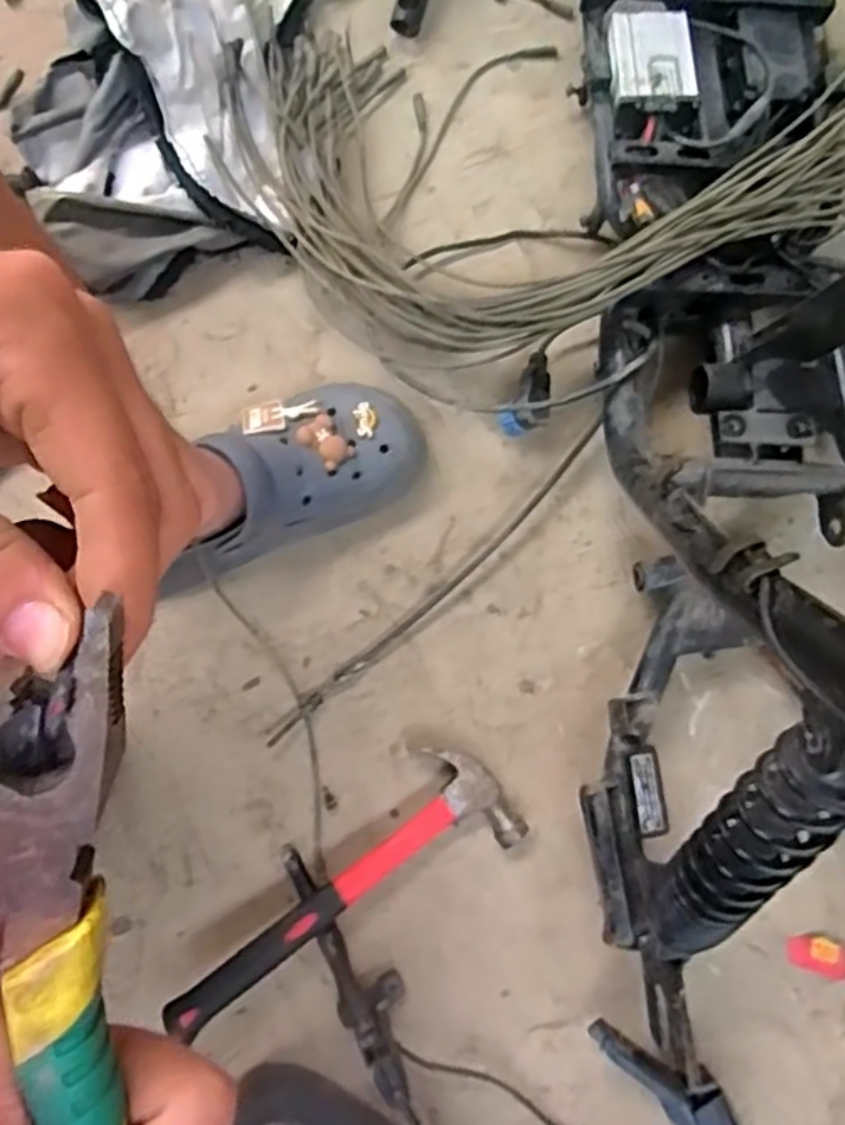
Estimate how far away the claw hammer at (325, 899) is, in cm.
60.0
